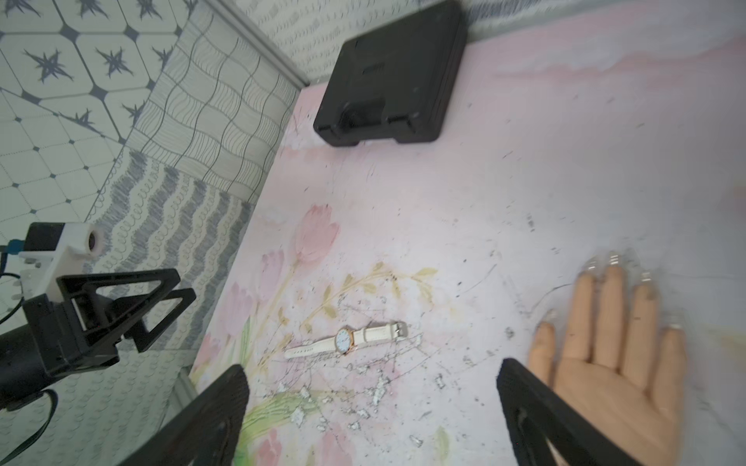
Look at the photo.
Input: What is the depth gap between the gripper fingertips and the watch, along the approach direction only? Tell me briefly.
Output: I'd say 19.6 centimeters.
Input: Horizontally speaking, is the black case at (389, 88) right of the tool tip?
Output: yep
Input: How far must you still advance to be level with the black case at (389, 88)? Tell me briefly.
Output: 36.1 centimeters more.
Input: How far left or right should I steer the arm to line up with the watch? Tell me briefly.
Output: Approximately 3.1 centimeters to the left.
